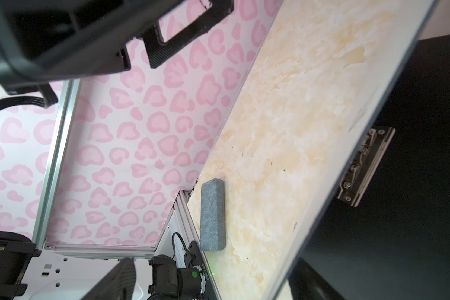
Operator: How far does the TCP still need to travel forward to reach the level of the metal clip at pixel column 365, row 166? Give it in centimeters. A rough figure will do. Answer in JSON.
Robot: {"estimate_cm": 14}
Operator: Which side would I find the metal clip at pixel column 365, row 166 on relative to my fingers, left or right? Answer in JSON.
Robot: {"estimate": "right"}
